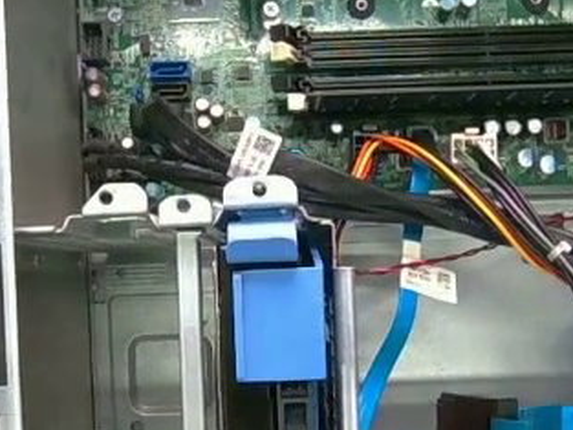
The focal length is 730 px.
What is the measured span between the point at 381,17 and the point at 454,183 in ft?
0.308

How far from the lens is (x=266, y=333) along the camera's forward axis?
0.168 meters

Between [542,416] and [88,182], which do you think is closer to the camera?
[542,416]

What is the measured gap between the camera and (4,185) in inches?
6.41

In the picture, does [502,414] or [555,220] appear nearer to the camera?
[502,414]

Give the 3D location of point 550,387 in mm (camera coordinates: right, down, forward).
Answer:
(121, 79, 327)

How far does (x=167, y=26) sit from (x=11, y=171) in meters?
0.171

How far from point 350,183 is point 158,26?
12.5cm

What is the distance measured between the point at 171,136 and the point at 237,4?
9.0 cm

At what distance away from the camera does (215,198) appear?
260 millimetres

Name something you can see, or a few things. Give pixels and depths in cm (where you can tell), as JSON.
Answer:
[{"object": "disk", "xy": [277, 315], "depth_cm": 16.9}, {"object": "blue data cable", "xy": [528, 429]}]

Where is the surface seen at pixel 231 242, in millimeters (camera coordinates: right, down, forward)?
(-13, 6, 166)

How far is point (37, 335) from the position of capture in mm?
236

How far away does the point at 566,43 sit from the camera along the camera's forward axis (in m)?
0.315

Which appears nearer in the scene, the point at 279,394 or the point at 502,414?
the point at 279,394

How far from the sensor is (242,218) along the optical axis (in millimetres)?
173

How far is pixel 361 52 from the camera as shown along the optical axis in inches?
12.38

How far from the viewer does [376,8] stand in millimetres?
322
